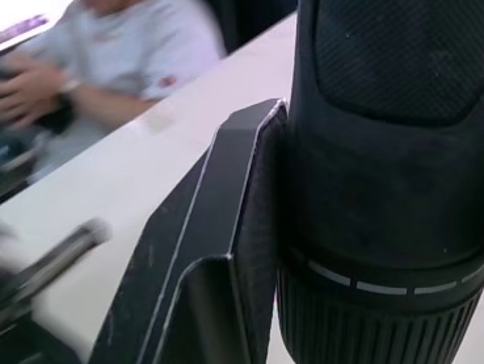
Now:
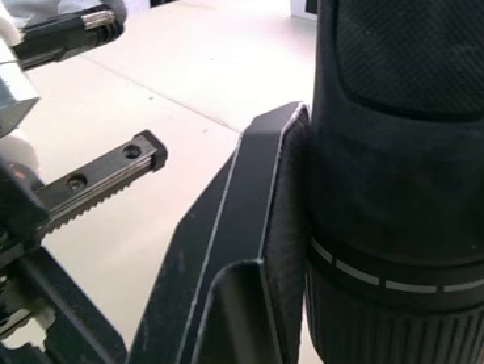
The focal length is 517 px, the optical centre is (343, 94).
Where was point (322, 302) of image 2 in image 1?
on the gripper
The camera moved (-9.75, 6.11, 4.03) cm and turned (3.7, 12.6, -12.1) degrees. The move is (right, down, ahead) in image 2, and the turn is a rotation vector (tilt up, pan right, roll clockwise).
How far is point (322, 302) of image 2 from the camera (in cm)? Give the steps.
Same point in image 1: it moves with the camera, so can't triangulate
Depth by eye ≈ 8.9 cm
